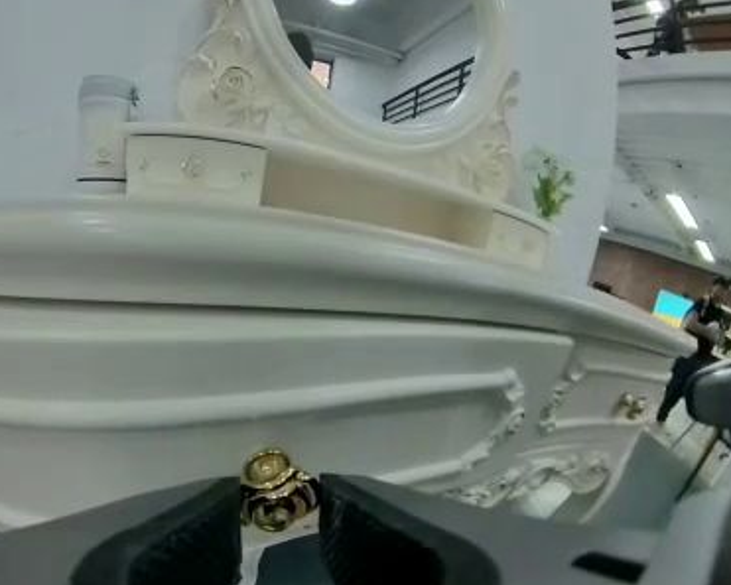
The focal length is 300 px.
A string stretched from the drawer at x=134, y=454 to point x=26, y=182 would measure fifty-nine centimetres.
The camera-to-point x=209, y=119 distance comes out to thirty-nine centimetres.
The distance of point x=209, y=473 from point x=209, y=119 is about forty-nine centimetres.
